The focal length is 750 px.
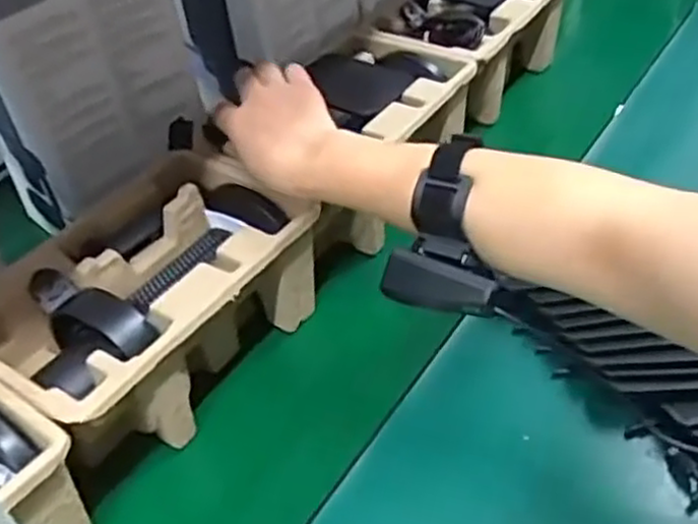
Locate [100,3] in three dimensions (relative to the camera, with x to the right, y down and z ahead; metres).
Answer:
(-0.185, -0.193, 0.571)

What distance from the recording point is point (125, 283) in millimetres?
534

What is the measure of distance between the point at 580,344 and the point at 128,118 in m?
0.406

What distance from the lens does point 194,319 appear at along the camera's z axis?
476 millimetres

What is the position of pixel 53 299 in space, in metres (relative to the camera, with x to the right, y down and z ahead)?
(-0.196, 0.025, 0.511)

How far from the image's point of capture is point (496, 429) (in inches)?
19.50

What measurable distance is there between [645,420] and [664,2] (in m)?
1.213

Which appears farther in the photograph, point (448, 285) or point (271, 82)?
point (271, 82)

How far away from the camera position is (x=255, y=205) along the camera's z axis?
56.6 centimetres

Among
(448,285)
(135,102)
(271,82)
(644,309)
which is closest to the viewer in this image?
(644,309)

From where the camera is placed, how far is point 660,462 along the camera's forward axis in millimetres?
470

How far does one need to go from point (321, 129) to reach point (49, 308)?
217 millimetres

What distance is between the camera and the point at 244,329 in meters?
0.596

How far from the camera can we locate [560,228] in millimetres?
414

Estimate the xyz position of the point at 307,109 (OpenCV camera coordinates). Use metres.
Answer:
(-0.029, -0.106, 0.522)

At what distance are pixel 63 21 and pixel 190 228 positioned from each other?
0.565ft

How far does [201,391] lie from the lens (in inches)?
22.31

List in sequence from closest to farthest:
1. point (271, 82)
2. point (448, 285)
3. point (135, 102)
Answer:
point (448, 285) < point (271, 82) < point (135, 102)

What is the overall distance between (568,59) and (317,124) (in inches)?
43.46

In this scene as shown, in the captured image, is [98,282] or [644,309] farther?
[98,282]

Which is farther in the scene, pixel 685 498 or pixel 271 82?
pixel 271 82

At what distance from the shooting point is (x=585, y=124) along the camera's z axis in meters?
1.489

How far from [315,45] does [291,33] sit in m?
0.031
